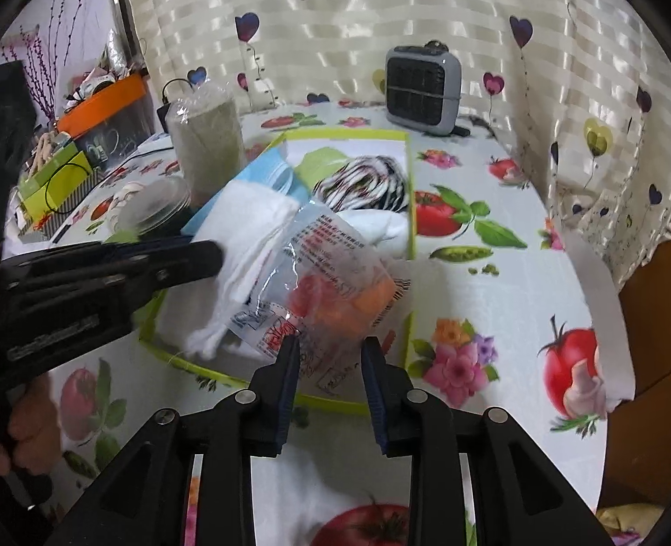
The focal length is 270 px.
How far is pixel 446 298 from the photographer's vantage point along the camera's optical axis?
17.1 cm

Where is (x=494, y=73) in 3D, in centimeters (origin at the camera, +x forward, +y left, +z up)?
(34.3, -30.7, 37.9)

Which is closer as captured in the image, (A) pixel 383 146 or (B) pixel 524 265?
(B) pixel 524 265

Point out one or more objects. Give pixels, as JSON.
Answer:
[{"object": "clear packet", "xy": [325, 285]}]

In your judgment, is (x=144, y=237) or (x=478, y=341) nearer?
(x=478, y=341)

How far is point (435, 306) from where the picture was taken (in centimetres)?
16.8

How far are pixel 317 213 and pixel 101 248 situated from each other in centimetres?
12.0

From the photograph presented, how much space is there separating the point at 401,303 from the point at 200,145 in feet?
0.763

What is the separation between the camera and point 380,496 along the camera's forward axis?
0.325 feet

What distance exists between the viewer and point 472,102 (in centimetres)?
41.1

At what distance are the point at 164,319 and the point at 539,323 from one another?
24.2 centimetres

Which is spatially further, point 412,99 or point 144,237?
point 412,99

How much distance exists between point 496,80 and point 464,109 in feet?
0.327

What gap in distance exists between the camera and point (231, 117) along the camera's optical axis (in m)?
0.234

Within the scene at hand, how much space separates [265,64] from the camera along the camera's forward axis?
1.367 feet

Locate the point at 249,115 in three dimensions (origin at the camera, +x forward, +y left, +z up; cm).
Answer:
(49.9, 18.5, 34.4)

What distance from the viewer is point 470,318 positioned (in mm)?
159

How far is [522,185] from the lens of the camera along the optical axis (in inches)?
9.80
